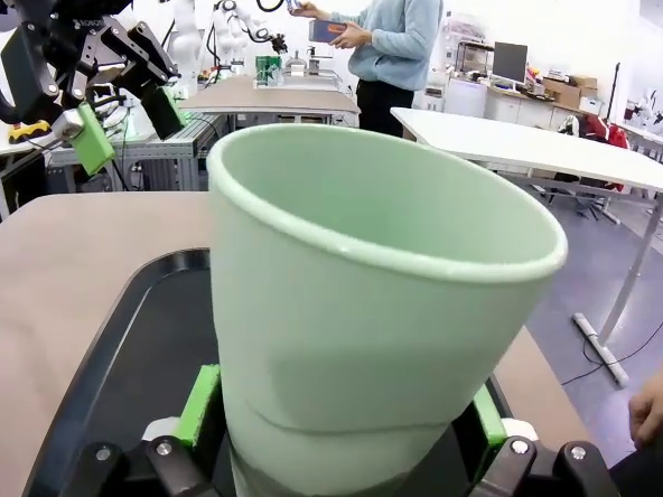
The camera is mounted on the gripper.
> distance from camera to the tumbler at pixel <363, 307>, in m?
0.056
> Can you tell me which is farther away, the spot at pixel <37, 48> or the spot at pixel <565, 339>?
spot at pixel <565, 339>
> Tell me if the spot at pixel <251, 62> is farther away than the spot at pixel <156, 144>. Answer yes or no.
yes
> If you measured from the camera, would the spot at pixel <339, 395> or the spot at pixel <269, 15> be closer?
spot at pixel <339, 395>
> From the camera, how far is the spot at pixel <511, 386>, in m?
0.248
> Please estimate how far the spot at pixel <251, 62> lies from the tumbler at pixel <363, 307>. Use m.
3.680
